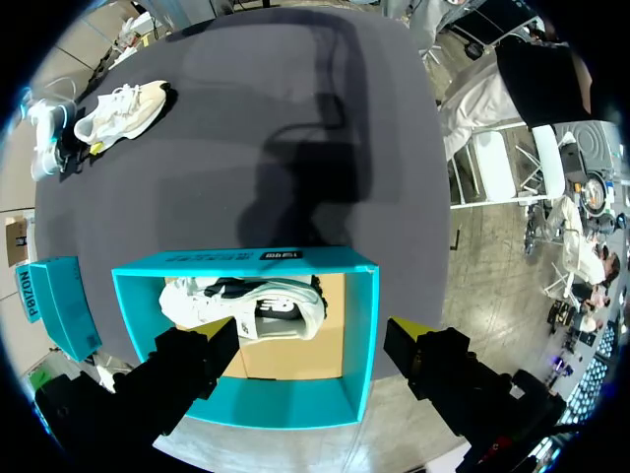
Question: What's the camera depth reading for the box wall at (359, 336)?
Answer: 280 mm

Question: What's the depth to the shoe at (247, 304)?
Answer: 253 mm

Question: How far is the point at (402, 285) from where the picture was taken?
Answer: 380 mm

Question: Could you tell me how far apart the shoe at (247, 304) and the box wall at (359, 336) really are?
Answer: 167 mm

